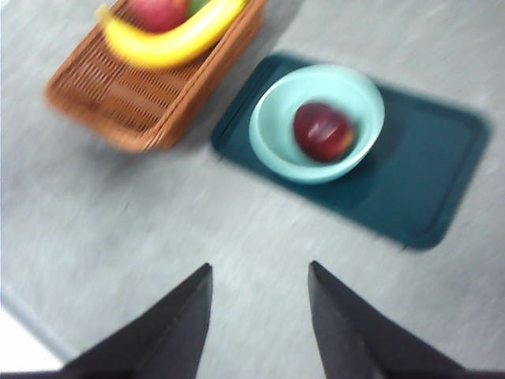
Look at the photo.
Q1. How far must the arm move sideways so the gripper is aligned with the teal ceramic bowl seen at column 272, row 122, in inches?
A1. 0.6 right

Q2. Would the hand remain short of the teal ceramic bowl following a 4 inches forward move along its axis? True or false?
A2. True

